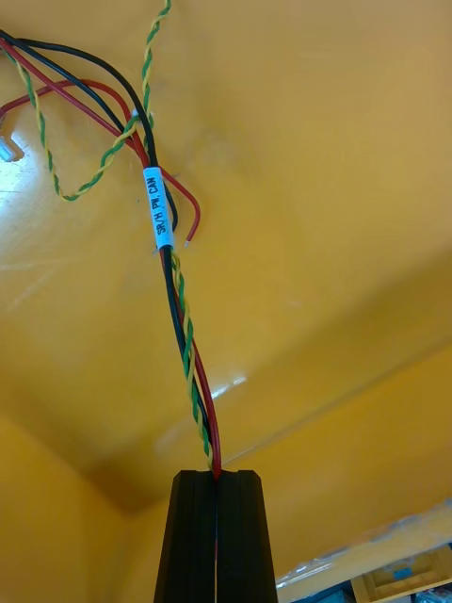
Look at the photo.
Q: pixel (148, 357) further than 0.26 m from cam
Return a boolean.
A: false
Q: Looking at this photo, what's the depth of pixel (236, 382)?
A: around 18.0 cm
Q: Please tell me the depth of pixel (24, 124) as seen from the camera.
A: around 13.5 cm
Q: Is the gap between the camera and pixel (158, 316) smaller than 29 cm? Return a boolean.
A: true
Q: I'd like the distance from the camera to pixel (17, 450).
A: around 18.8 cm
